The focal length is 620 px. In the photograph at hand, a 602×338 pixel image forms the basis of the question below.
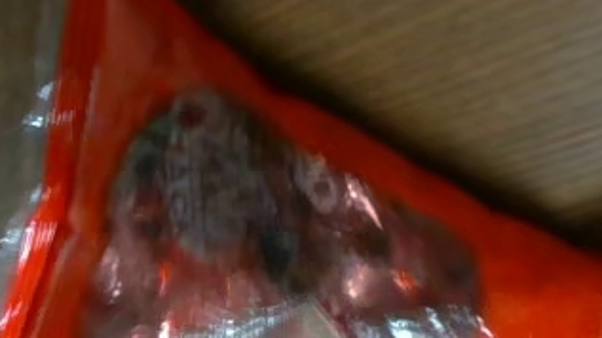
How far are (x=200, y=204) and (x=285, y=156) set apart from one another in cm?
2.0

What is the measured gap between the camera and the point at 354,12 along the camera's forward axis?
0.395ft

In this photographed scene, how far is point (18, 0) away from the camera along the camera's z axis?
5.54 inches

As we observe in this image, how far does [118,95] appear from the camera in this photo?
0.123 m

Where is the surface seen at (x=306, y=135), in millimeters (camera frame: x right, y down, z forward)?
(2, -6, 123)

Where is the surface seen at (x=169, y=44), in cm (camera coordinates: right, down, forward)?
(-2.4, -2.3, 12.2)

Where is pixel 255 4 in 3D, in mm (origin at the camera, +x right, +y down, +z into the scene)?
(-9, -32, 126)

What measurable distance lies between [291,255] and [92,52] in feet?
0.176

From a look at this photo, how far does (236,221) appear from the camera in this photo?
0.127 meters

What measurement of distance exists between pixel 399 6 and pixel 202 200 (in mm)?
54

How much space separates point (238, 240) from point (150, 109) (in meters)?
0.031

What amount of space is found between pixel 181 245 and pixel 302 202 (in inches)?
1.08

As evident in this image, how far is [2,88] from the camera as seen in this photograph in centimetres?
15.3

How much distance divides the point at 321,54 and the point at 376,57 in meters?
0.011

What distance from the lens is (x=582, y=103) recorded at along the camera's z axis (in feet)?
0.379

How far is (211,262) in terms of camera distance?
12.9cm

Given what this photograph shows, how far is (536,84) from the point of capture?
0.382 feet

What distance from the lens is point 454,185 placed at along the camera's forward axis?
0.131m
